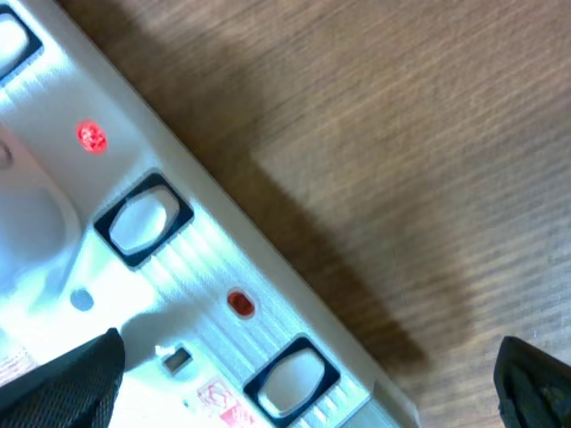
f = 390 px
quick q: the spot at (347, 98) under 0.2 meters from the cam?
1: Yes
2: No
1
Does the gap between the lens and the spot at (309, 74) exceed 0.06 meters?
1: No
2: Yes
2
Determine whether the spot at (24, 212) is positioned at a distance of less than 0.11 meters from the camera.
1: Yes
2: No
1
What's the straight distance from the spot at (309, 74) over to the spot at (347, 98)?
0.012 meters
